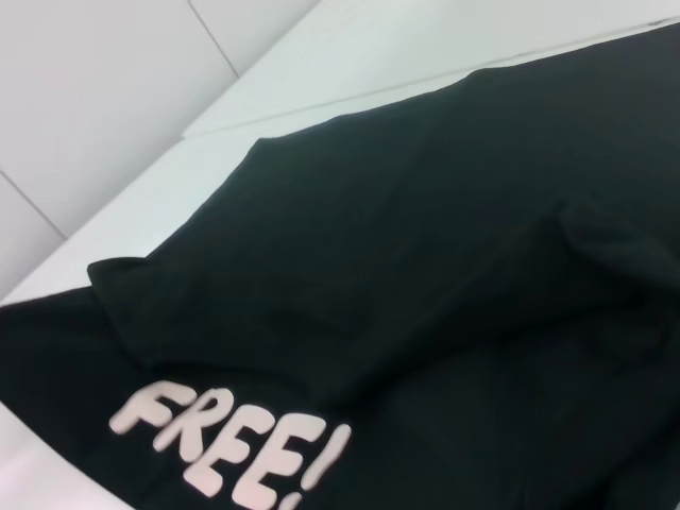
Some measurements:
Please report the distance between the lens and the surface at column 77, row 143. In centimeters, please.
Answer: 92.8
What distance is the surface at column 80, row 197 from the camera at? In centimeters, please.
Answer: 93.5
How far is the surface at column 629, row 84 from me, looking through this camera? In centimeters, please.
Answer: 41.7
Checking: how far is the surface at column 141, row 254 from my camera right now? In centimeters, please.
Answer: 68.0
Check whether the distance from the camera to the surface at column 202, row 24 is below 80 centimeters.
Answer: No
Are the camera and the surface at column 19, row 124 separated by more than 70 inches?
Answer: No
